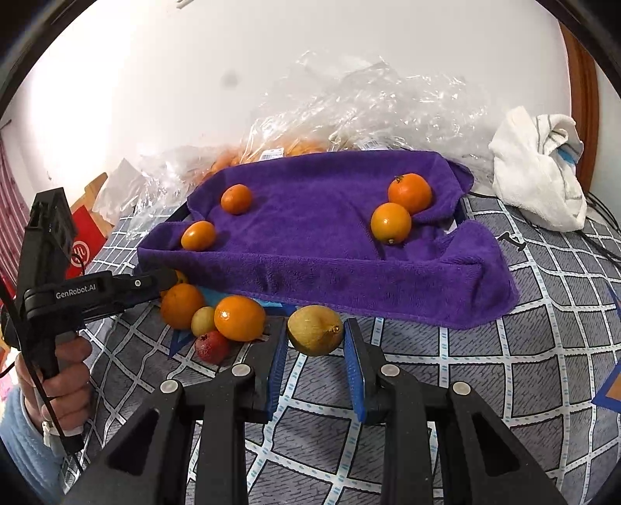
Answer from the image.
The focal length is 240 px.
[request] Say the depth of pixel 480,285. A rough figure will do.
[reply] It's roughly 0.12 m from the lens.
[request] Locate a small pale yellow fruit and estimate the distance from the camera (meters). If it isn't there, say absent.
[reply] 202,321, 0.16 m
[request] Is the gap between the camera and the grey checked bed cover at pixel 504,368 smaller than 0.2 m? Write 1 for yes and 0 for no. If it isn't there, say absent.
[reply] 1
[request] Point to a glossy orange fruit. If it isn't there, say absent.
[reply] 240,318
